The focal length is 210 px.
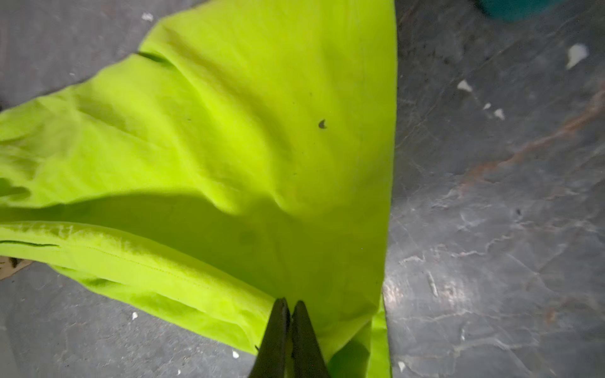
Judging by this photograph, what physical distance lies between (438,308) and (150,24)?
1.121ft

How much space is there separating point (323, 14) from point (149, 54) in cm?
16.1

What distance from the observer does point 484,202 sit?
0.131 meters

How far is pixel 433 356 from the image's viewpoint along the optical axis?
0.151 m

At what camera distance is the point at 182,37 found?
0.176 m

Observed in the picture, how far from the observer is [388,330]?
6.33 inches

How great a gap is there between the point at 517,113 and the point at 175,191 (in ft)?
0.833

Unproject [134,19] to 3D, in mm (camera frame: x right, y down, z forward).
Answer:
(-163, -167, 222)

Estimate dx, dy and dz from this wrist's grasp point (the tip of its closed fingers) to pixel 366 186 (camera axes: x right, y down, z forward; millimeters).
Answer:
(55, -52, 58)

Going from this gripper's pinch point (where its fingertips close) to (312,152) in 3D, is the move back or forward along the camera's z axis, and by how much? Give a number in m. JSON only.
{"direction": "forward", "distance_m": 0.065}

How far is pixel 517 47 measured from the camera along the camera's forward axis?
0.389ft

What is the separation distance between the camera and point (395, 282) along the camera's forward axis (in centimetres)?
15.5

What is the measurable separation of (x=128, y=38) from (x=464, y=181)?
1.096ft

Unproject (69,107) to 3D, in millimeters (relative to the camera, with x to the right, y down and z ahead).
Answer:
(-265, -92, 254)

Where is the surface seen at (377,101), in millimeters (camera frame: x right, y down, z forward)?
(59, -56, 145)

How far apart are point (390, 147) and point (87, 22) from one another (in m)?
0.366

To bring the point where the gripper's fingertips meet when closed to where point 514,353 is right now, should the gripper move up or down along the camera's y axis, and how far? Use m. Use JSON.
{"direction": "down", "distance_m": 0.047}

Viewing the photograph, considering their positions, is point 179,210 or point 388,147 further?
point 179,210

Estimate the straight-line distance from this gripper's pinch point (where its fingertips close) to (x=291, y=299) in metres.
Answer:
0.075

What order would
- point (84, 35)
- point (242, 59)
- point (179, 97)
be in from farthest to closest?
point (84, 35), point (179, 97), point (242, 59)

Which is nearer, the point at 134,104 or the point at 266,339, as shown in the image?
the point at 266,339

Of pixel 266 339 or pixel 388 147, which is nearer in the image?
pixel 266 339

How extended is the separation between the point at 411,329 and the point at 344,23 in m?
0.208

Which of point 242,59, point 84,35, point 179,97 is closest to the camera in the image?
point 242,59

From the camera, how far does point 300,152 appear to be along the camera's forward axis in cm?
16.1

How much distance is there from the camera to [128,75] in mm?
209

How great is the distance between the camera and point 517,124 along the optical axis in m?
0.122
